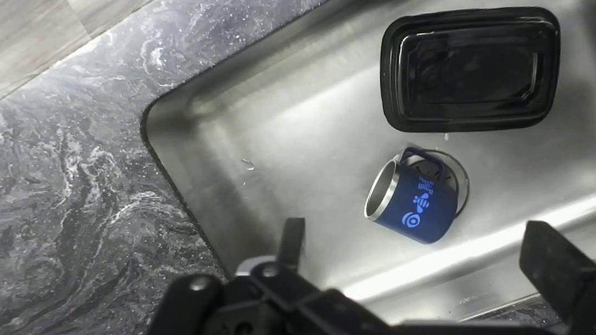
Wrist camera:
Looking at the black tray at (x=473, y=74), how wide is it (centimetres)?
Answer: I'd say 14.8 centimetres.
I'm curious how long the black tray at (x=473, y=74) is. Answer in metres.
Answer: I'd say 0.214 metres.
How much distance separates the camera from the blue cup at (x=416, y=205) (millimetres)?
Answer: The blue cup at (x=416, y=205) sits about 510 millimetres away.
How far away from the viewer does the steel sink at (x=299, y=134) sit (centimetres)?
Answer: 57.3 centimetres or so.
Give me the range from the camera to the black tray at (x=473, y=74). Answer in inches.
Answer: The black tray at (x=473, y=74) sits about 19.2 inches away.
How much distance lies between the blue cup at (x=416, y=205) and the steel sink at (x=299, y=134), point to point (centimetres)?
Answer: It comes to 19.5 centimetres.
